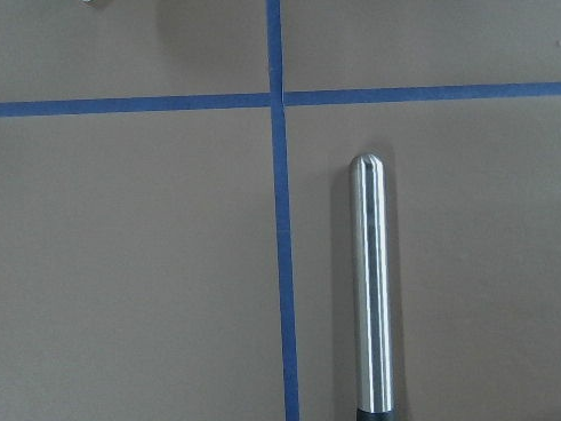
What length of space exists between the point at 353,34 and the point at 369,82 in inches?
1.40

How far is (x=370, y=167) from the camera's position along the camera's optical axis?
0.36 m

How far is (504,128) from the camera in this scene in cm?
37.9

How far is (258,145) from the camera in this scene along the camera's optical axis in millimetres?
370

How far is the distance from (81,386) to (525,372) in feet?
1.02

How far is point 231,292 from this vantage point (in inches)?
14.63

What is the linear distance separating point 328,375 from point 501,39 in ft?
0.88

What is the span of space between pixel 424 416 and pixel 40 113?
13.43 inches

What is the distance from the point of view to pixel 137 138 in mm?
365

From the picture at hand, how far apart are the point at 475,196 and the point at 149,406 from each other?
0.27m

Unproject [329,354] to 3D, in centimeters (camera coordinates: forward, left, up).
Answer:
(37.7, -3.5, -10.1)

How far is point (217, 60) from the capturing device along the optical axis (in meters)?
0.37

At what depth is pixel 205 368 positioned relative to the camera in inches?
14.65

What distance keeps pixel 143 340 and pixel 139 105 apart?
16.2cm

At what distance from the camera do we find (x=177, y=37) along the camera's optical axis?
365mm

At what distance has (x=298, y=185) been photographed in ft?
1.22

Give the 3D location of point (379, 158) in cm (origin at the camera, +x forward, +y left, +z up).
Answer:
(37.5, -7.0, 3.7)

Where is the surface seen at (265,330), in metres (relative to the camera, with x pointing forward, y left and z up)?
(0.374, 0.010, -0.083)
